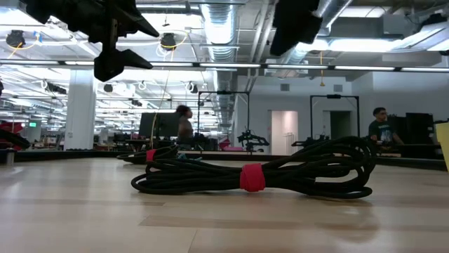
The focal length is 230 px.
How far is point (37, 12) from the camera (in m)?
0.384
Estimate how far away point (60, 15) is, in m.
0.376
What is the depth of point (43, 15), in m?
0.396
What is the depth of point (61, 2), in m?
0.366
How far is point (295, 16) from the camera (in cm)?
26.1
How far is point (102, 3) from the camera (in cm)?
39.6
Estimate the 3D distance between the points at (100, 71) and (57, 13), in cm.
10.7
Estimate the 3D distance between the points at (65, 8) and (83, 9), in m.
0.031
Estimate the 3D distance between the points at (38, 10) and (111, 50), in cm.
12.7
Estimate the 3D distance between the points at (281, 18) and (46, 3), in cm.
39.5
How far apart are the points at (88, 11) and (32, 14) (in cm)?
10.2
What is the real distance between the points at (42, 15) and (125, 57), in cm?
15.5
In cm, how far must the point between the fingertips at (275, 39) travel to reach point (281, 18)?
2.6
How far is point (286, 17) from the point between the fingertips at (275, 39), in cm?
2.7
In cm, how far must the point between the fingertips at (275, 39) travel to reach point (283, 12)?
2.8
